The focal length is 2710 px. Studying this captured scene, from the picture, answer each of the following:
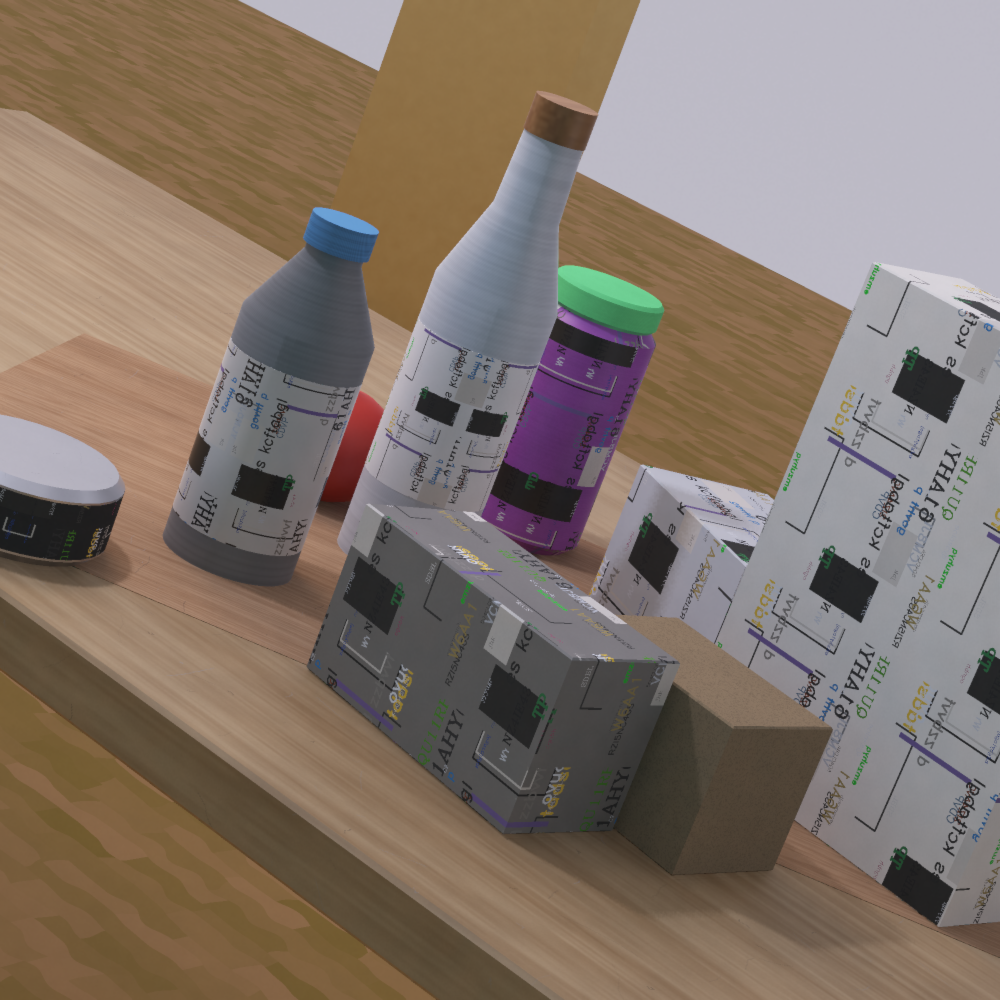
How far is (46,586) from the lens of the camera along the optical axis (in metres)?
1.098

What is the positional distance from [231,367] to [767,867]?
12.31 inches

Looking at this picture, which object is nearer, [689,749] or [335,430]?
[689,749]

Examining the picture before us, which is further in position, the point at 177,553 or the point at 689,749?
the point at 177,553

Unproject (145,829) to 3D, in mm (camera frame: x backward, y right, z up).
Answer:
(-2396, -313, -291)

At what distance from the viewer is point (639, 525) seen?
1311 millimetres

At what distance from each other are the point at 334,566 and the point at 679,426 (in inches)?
130.43

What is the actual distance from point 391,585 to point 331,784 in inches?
3.93

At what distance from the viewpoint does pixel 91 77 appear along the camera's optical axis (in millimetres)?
5549

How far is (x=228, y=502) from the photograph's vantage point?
1.171 metres

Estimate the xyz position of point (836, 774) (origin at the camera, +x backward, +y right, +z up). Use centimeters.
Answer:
(-113.6, 14.1, -11.5)

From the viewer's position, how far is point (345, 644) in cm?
109.8

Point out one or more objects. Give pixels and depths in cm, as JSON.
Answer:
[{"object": "jar", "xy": [574, 411], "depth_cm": 134.6}]

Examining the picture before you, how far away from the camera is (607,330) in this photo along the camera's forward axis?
1.339 m

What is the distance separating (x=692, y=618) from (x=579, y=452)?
0.457 ft

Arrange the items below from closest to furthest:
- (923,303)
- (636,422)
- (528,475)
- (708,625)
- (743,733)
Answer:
(743,733)
(923,303)
(708,625)
(528,475)
(636,422)

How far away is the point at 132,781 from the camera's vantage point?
2.478m

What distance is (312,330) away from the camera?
45.32 inches
